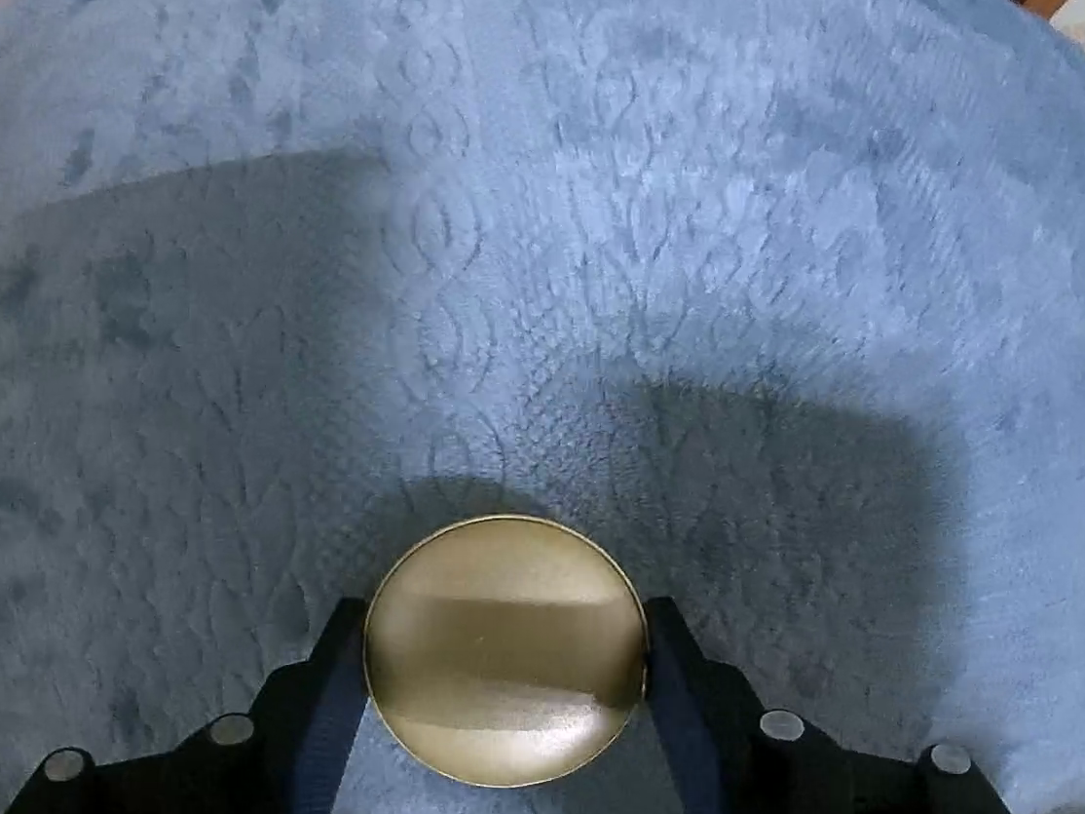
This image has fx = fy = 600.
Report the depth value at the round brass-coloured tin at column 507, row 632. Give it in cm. around 10.3 cm
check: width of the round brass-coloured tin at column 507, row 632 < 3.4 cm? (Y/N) N
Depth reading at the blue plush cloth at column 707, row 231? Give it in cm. around 12.3 cm
